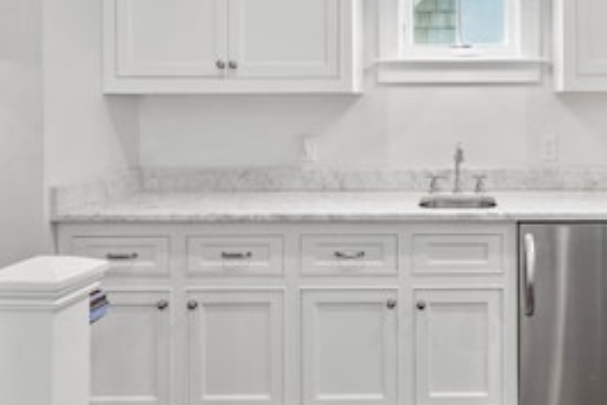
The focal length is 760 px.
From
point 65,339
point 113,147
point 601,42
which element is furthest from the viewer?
point 113,147

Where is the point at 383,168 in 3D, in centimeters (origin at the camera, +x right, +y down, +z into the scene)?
(38, -17, 361)

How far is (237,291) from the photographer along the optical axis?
313 cm

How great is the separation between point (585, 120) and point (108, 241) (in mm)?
2126

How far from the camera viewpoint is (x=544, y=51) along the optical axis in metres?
3.40

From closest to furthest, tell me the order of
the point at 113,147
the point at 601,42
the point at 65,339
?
the point at 65,339 → the point at 601,42 → the point at 113,147

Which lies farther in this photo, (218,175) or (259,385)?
(218,175)

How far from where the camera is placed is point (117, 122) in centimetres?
360

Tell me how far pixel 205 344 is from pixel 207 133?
3.45ft

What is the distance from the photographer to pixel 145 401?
3247 mm

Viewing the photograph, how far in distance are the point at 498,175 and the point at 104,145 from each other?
1741 millimetres

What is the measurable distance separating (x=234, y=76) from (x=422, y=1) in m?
0.97

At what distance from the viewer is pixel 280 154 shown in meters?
3.70

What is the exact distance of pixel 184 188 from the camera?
3770mm

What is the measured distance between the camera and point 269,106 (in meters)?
3.68

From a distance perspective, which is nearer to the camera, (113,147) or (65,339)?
(65,339)

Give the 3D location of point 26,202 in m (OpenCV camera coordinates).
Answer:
(-0.97, -0.02, 3.05)

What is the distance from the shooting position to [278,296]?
311 centimetres

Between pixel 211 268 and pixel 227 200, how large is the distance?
1.38 feet

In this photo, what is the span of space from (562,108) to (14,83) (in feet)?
7.45

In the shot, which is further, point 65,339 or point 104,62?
point 104,62

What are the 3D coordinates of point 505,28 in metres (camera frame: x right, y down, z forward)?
(0.96, -0.84, 3.49)

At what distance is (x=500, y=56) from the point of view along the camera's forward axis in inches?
137
